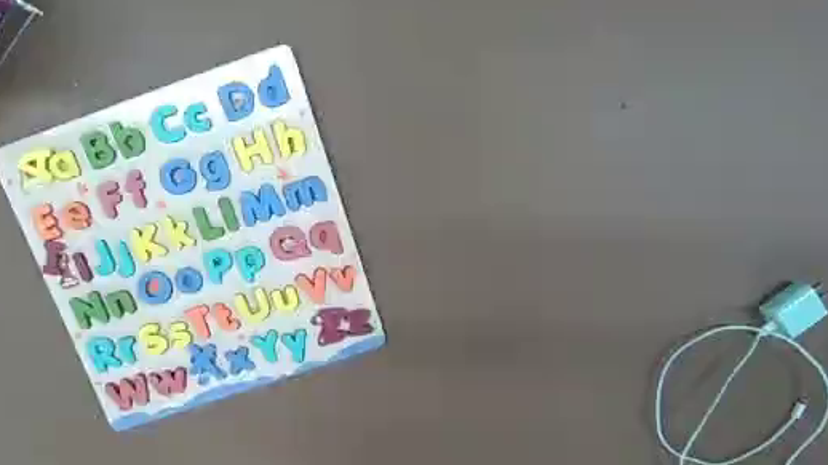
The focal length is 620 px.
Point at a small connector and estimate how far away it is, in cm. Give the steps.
Pixel: (790, 312)
Edge pixels: (782, 291), (808, 329)
Span in the image = sqrt((808 - 782)**2 + (329 - 291)**2) = 46 px
Real span ~ 4.6 cm
Depth = focal length * real span / span in the image = 620 * 4.6 / 46 = 62.0 cm
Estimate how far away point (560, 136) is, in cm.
59.2
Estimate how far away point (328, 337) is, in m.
0.63
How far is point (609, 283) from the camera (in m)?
0.63
